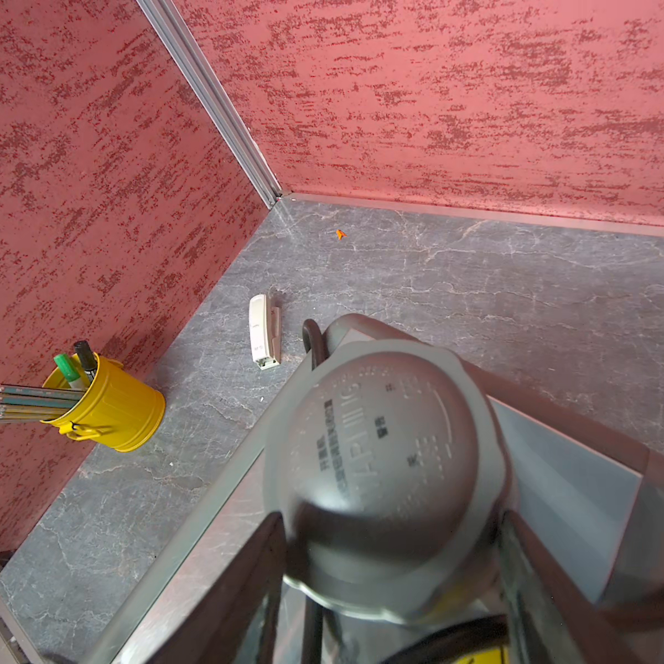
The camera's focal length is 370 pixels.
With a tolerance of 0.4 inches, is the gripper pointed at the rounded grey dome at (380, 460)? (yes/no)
No.

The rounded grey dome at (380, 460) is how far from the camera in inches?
3.5 inches.

